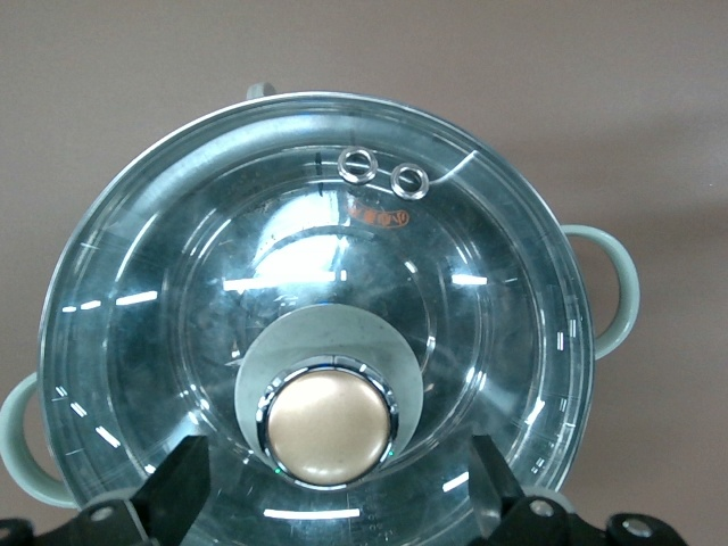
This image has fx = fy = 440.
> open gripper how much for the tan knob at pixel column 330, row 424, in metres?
0.038 metres
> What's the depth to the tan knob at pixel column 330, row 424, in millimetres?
135 millimetres
